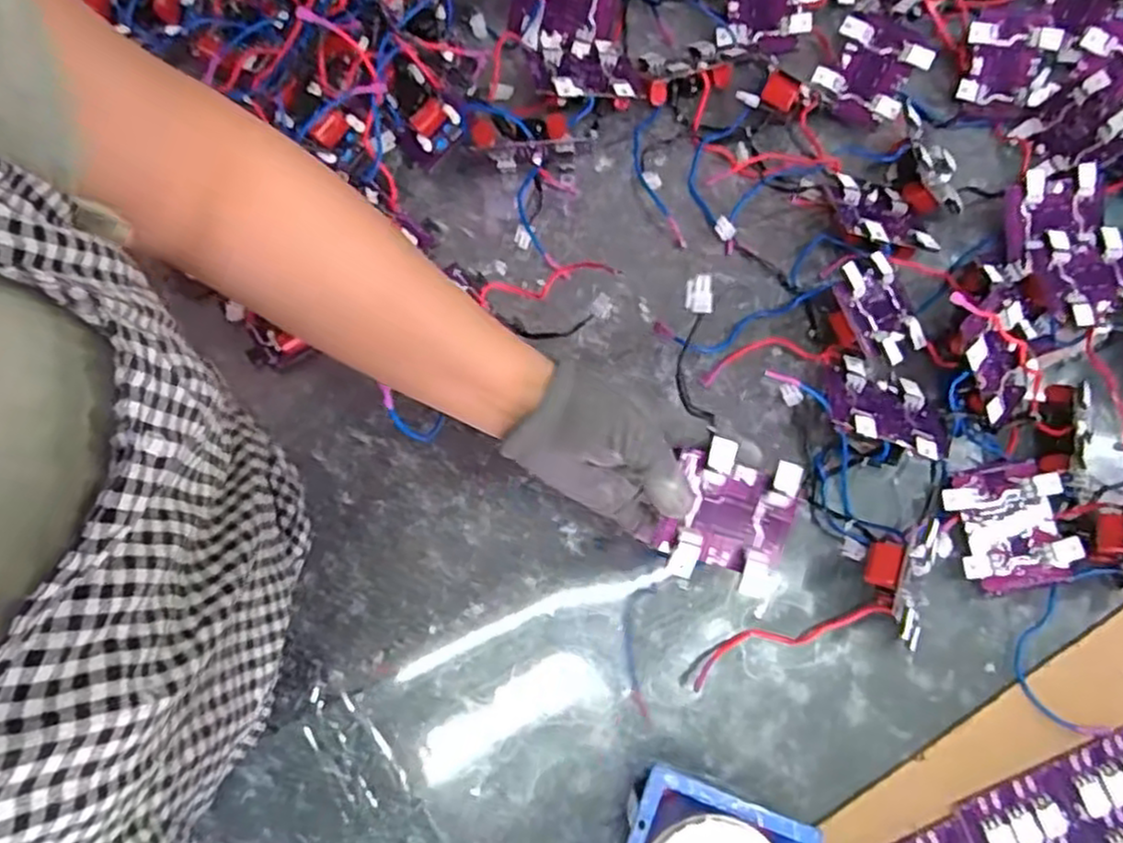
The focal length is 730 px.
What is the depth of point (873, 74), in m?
0.668
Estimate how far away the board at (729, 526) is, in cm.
45.4
